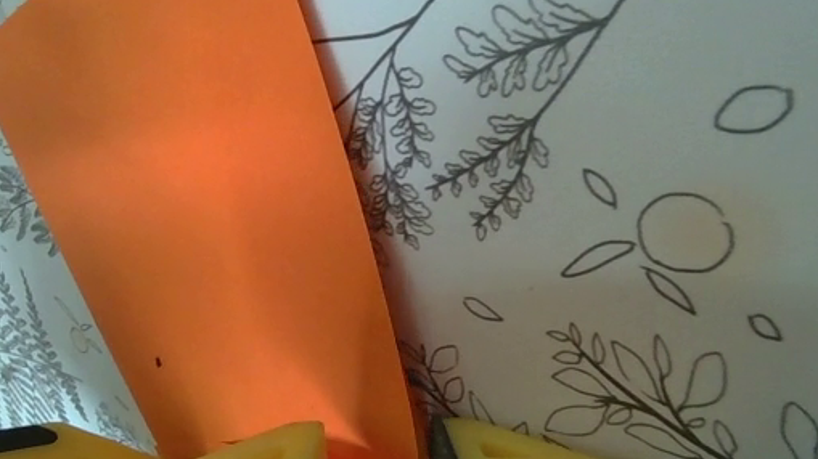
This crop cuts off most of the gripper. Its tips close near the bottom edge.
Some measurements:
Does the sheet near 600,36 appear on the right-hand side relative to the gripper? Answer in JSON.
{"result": true}
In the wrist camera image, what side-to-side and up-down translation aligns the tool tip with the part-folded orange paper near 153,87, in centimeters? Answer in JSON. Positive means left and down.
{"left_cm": 4.0, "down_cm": -4.5}
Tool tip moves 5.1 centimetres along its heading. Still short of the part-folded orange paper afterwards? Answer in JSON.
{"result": false}
